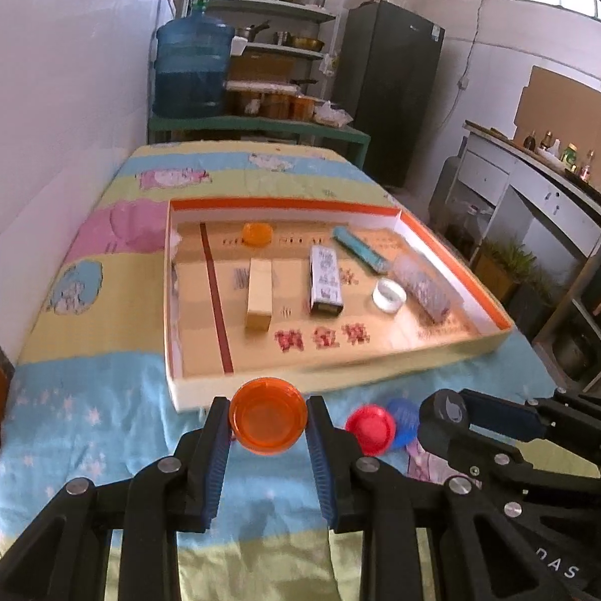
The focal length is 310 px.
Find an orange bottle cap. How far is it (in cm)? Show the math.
Position in the image: (257, 233)
Endpoints: (241, 234), (272, 234)
Apparent span = 272 - 241 = 31 px
True span ≈ 3.1 cm
Depth = focal length · true span / apparent span = 310 · 3.1 / 31 = 31.0 cm
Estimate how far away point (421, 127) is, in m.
1.761
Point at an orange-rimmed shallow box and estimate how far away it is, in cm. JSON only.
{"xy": [213, 354], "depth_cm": 20.6}
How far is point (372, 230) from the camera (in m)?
0.375
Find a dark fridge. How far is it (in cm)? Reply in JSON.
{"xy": [378, 74], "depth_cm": 141.9}
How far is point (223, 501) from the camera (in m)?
0.141
